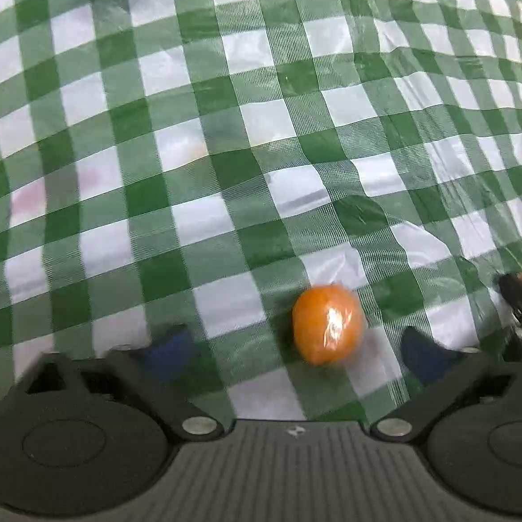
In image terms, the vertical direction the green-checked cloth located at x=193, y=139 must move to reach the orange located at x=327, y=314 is down.
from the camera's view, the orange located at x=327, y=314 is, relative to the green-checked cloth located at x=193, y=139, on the right.
